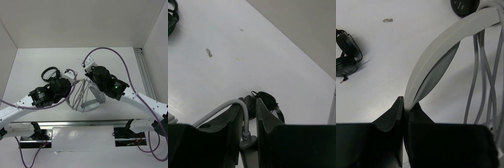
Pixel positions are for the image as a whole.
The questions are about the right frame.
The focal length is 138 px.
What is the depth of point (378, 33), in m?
0.411
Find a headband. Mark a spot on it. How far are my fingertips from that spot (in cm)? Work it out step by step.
Where the fingertips would meet: pixel (408, 100), depth: about 14.9 cm
Headband: pixel (442, 45), depth: about 9.2 cm
Ahead = object depth - fingertip depth = 9.2 - 14.9 = -5.7 cm
Right of the fingertips: about 2.5 cm
Down from the fingertips: about -4.3 cm
Total distance = sqrt(ahead^2 + right^2 + down^2) = sqrt((-5.7)^2 + 2.5^2 + (-4.3)^2) = 7.6 cm
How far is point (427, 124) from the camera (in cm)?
3.5
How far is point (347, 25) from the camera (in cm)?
42.5
